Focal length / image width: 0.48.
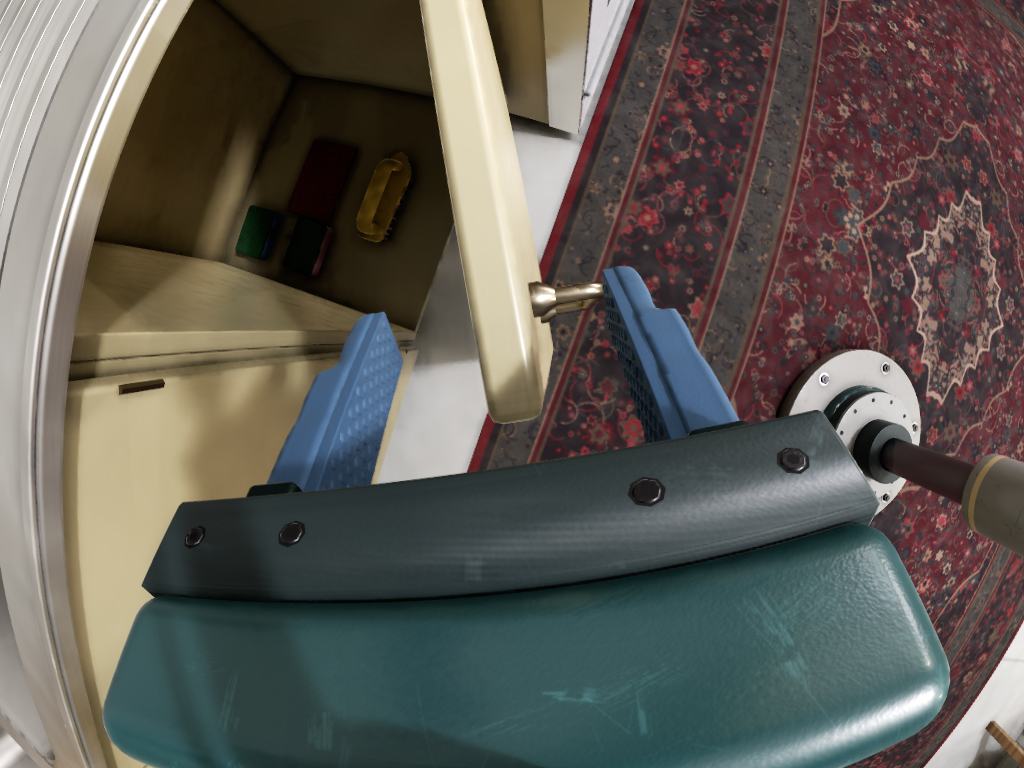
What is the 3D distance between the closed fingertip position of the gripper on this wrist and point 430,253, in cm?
70.0

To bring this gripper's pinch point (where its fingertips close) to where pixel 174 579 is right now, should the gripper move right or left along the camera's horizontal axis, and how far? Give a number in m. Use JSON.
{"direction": "left", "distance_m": 0.048}

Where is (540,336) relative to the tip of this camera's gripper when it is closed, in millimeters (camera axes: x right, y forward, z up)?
(19, 87, 2)

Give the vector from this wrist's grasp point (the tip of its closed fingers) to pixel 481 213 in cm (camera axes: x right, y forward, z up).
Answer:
(-0.4, -1.0, 3.0)

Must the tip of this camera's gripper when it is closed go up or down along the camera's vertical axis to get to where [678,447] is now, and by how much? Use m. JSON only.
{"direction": "down", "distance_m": 0.030}

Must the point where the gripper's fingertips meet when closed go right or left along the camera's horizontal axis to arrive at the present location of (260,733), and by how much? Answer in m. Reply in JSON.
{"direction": "left", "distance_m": 0.023}

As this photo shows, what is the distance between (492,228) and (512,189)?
0.089m

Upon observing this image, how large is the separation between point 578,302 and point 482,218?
15.8 cm

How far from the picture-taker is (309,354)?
47.1 centimetres

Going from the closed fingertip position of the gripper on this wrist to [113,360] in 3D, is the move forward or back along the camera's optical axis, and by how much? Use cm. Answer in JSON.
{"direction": "forward", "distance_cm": 6.3}

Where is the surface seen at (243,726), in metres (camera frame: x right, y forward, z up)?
(-0.031, 0.040, -0.039)

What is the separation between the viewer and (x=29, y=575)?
143 millimetres

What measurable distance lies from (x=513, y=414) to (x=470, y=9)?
6.07 inches

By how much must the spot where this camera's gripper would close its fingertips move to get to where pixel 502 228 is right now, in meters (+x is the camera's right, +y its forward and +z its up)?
(0.002, -0.010, 0.026)

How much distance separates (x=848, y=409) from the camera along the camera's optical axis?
0.772m

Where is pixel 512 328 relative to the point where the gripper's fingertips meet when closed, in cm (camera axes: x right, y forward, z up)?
(0.5, -0.8, -0.5)

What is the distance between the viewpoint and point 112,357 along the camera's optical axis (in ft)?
0.698

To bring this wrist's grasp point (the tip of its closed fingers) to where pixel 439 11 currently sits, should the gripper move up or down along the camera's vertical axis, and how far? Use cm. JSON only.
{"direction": "up", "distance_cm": 10.9}

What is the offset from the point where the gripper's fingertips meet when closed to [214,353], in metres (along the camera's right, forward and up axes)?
(-0.214, 0.162, 0.001)

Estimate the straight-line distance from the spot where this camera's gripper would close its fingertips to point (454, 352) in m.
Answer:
0.795
